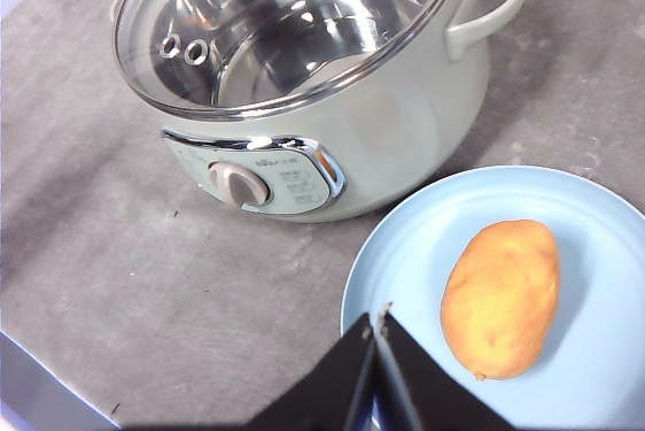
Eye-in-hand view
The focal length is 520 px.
> Would the orange-brown oval potato at (500, 295) go between two walls 7.6 centimeters apart? Return a boolean.
true
> Give me the longest visible dimension of the orange-brown oval potato at (500, 295).
9.3 centimeters
> Please determine how far apart the plate at (613, 368) and the orange-brown oval potato at (500, 295) are.
8.4 centimeters
> What's the depth to the plate at (613, 368)?
29.6 centimeters
